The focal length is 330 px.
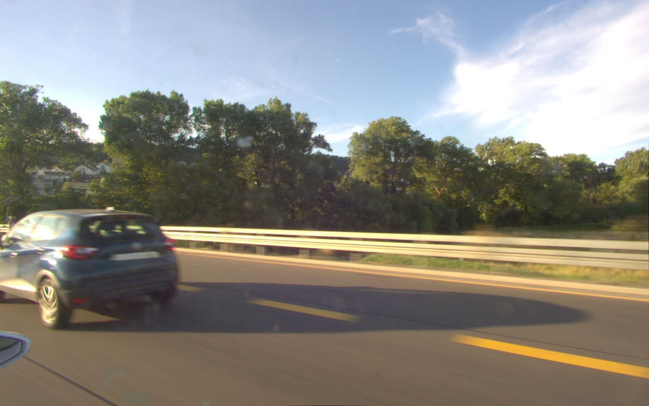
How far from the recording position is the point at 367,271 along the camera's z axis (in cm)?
896

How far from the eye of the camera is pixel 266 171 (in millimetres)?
77766

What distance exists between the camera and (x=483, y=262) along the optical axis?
8126mm

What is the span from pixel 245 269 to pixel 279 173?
192 feet

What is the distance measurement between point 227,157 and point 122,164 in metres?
21.8

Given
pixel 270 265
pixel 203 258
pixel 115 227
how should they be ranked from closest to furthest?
pixel 115 227 → pixel 270 265 → pixel 203 258

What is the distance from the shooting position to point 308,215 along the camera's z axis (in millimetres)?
70912

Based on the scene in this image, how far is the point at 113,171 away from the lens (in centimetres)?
6779

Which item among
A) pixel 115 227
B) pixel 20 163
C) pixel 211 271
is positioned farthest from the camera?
pixel 20 163

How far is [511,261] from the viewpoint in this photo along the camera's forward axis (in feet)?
25.9

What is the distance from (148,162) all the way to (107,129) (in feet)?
29.5

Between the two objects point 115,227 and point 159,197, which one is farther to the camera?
point 159,197

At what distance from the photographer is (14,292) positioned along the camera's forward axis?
5.07m

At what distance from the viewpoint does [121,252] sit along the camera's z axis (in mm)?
4257

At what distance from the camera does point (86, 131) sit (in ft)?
218

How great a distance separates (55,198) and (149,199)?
16351 mm

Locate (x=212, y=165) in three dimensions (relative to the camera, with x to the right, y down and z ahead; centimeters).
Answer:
(-2250, -841, 6632)

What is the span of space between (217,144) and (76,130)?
2380 centimetres

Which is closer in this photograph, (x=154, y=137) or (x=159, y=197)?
(x=159, y=197)

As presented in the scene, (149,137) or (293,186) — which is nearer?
(149,137)

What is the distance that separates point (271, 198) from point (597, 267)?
56756 millimetres

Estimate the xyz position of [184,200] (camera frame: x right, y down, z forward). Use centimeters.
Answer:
(-2531, -143, 5977)

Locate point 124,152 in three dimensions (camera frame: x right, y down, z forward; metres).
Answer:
(-35.13, -9.64, 58.27)
